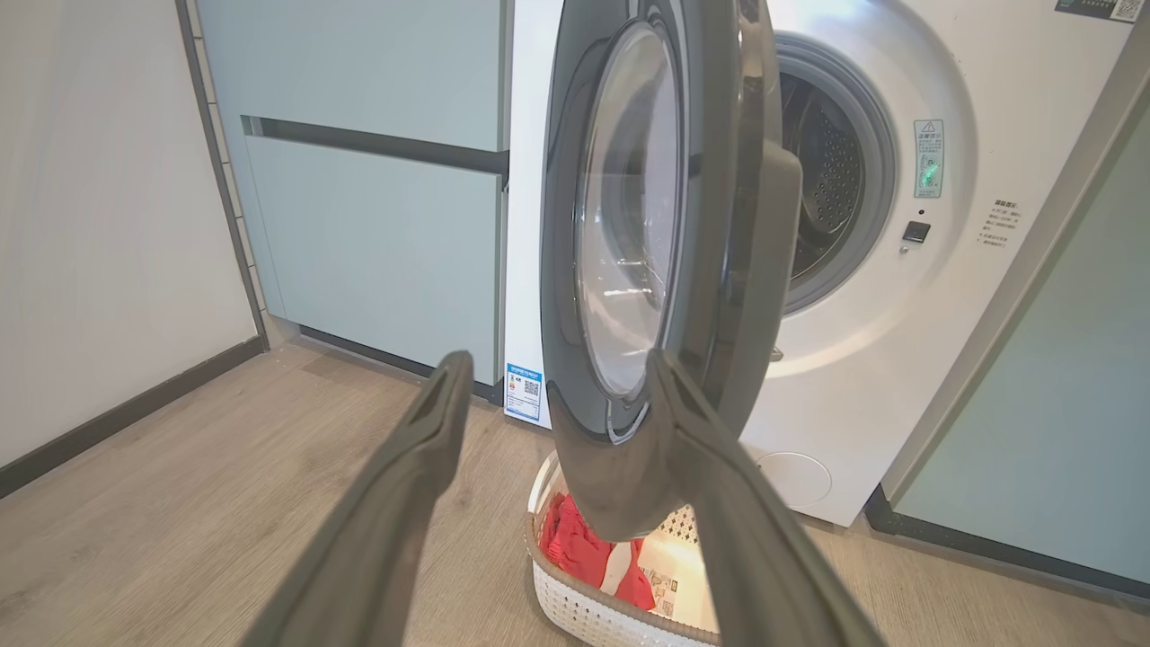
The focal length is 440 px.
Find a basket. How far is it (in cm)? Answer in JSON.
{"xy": [585, 609], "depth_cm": 45.1}
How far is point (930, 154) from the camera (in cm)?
44.4
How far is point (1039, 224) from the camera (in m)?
0.424
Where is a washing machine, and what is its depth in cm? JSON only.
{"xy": [940, 93], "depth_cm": 41.7}
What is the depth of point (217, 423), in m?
0.780
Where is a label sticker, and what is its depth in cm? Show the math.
Pixel: (928, 128)
Edge pixels: (928, 120), (929, 197)
Size in the image = √((929 - 928)² + (197 - 120)²) = 77 px
Actual size ≈ 7.8 cm
Distance = focal length × actual size / size in the image = 440 × 7.8 / 77 = 44.6 cm
